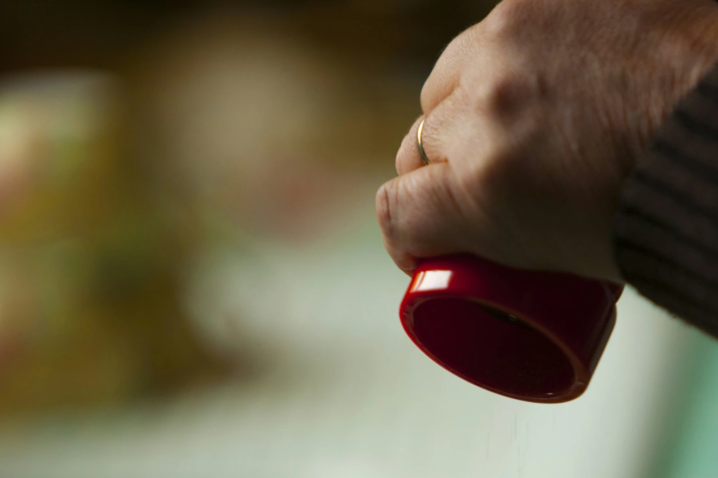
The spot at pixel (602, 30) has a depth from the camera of 10.8 inches.
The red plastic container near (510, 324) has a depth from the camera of 12.5 inches.
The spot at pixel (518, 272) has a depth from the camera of 11.5 inches.
